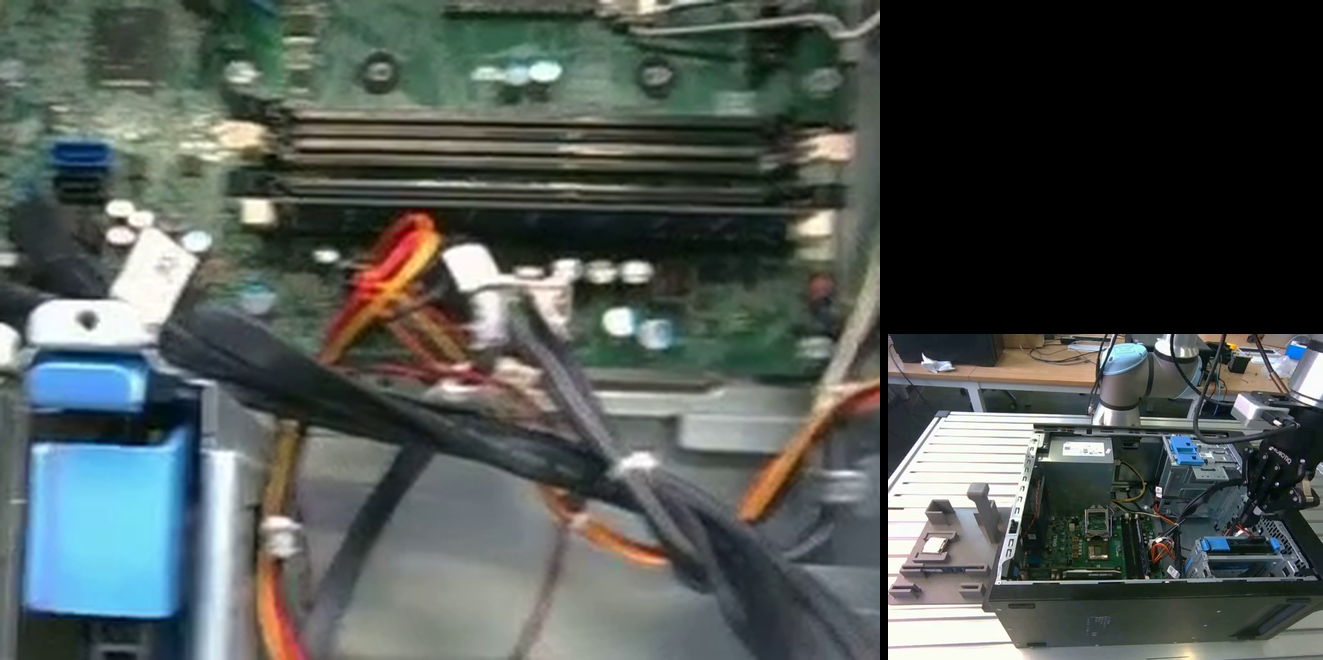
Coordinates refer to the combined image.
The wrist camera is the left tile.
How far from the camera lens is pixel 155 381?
172 mm

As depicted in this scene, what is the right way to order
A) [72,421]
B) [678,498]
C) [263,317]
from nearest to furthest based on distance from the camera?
[72,421]
[678,498]
[263,317]

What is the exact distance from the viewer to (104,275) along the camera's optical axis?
247 millimetres

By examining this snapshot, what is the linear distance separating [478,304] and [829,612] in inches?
3.72

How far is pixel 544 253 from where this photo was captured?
31.5cm

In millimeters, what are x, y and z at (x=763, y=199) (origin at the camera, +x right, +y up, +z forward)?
(83, 33, 317)

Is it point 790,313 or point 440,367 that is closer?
point 440,367

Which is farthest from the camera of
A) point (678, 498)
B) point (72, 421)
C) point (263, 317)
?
point (263, 317)

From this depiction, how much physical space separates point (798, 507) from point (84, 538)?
0.197 meters

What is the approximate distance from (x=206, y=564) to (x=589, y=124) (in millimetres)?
188

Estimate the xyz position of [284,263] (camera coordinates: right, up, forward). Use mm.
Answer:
(-43, 18, 316)

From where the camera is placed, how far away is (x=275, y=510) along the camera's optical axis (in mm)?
253

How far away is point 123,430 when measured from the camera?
171 millimetres

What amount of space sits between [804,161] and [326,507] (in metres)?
0.155

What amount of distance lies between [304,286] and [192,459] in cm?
14.0

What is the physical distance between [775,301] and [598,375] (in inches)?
2.01

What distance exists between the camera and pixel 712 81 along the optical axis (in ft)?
1.092

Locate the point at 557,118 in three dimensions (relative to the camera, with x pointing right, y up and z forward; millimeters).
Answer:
(30, 56, 320)

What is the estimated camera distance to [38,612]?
0.168m

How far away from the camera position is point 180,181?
31.8cm

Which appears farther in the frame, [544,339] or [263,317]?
[263,317]

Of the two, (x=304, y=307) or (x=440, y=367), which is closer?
(x=440, y=367)

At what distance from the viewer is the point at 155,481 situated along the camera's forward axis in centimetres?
16.9
